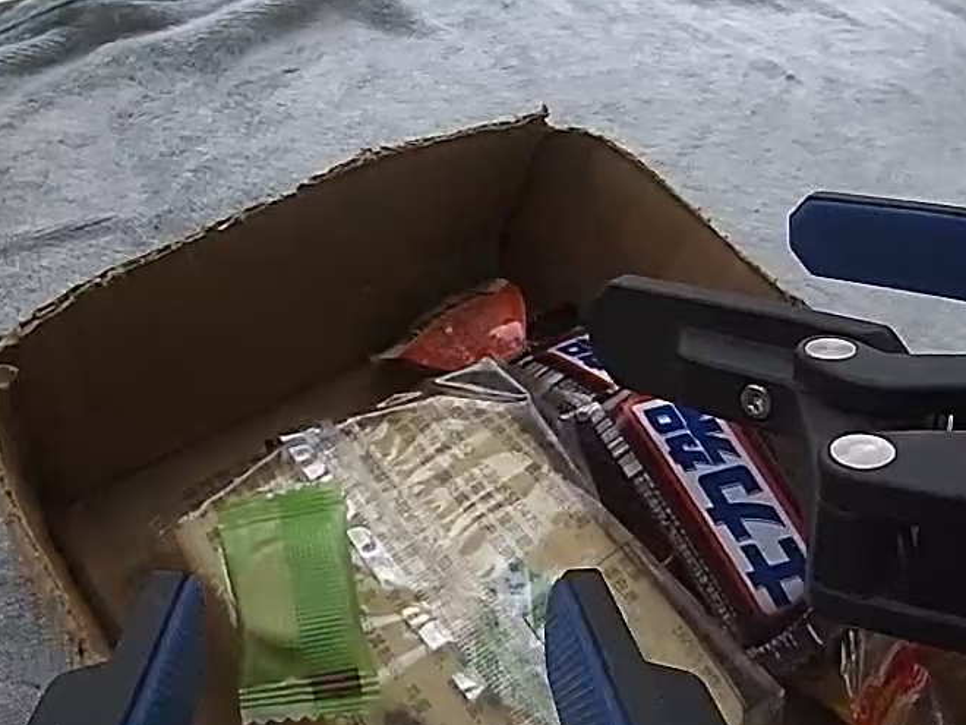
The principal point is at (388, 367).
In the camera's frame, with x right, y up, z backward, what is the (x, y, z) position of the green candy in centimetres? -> (-1.4, -4.8, -15.7)
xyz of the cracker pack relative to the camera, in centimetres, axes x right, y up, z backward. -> (1.6, -6.1, -15.1)
